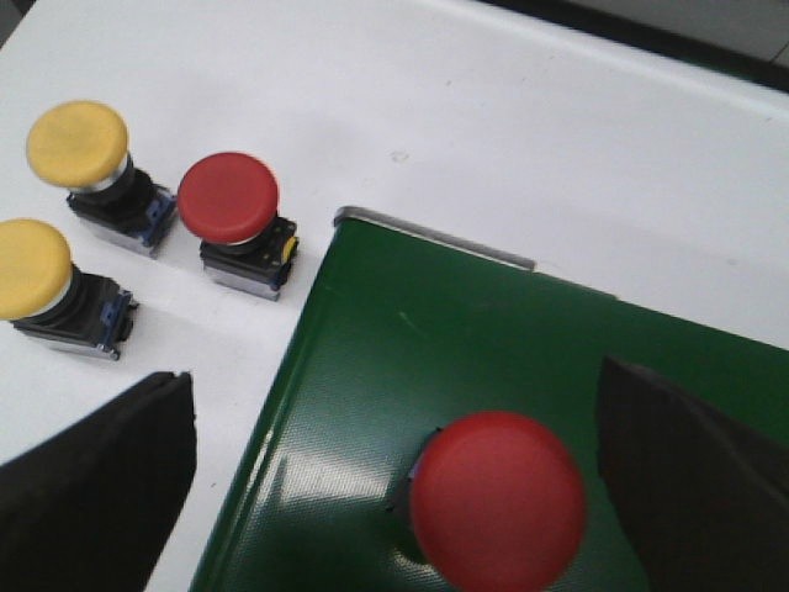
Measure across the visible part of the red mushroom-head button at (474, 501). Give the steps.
Actual span ≈ 3.6 cm
Edges: (409, 501), (584, 501)
Apparent span = 584 − 409 = 175 px
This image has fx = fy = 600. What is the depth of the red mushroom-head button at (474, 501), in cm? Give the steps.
Distance from the camera = focal length × actual span / apparent span = 600 × 3.6 / 175 = 12.3 cm
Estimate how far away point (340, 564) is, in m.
0.192
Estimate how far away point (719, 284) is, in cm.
30.5
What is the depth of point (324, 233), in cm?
30.6
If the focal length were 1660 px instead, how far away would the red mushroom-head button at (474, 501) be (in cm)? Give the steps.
Distance from the camera = focal length × actual span / apparent span = 1660 × 3.6 / 175 = 34.1 cm
